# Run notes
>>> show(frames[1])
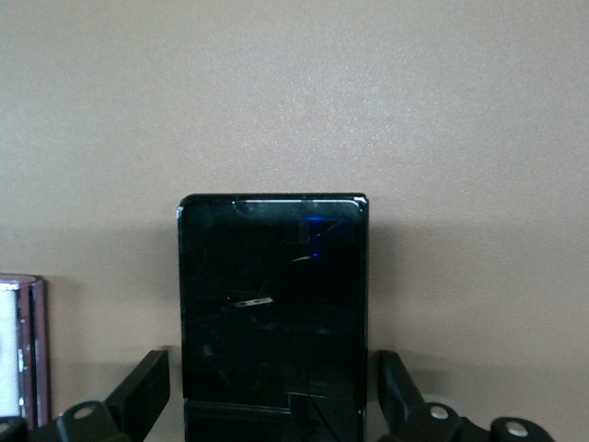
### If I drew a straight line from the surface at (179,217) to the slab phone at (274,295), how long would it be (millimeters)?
45 millimeters

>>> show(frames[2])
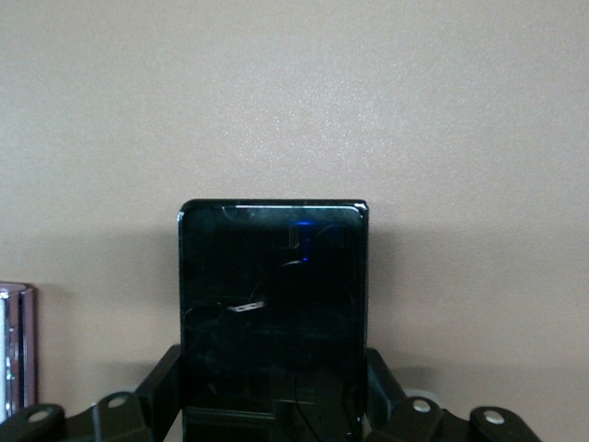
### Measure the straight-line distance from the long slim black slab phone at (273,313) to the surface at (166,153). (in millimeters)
74 millimeters

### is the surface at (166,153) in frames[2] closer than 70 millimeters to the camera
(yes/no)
No

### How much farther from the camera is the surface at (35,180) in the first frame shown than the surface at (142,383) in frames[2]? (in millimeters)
22 millimeters

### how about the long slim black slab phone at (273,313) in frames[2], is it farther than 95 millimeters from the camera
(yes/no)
Yes

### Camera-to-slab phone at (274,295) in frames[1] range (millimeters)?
131 millimeters

